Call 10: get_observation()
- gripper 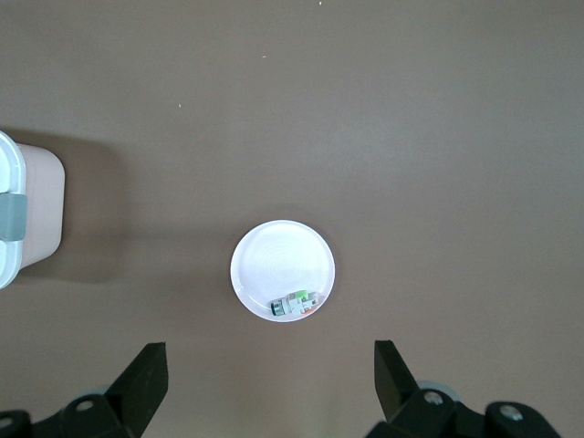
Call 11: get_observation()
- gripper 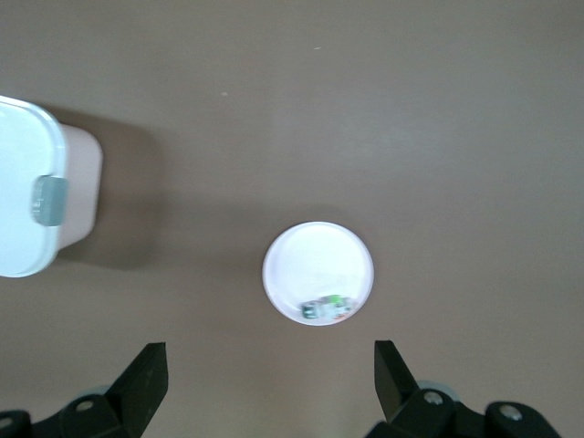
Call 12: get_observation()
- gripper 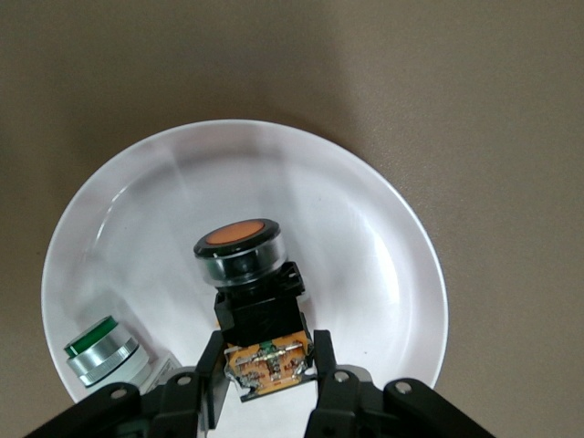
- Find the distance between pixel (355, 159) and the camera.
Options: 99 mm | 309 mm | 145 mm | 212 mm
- 145 mm
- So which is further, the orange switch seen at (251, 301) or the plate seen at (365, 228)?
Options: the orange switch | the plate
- the plate
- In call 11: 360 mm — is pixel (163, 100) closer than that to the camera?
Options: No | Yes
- No
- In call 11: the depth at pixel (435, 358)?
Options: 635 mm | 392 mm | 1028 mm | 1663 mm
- 635 mm
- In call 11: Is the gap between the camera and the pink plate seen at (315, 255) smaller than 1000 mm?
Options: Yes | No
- Yes
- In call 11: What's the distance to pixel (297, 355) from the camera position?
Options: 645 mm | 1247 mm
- 645 mm
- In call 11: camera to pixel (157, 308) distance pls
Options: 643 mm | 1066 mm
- 643 mm
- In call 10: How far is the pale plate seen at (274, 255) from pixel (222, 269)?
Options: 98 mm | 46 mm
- 98 mm
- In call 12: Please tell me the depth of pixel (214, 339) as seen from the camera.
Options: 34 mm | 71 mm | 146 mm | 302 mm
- 146 mm
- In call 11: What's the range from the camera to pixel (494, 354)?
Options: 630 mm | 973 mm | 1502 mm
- 630 mm
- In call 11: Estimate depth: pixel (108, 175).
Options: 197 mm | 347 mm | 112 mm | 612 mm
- 612 mm
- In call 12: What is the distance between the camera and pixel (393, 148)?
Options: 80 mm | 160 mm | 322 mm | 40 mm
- 160 mm
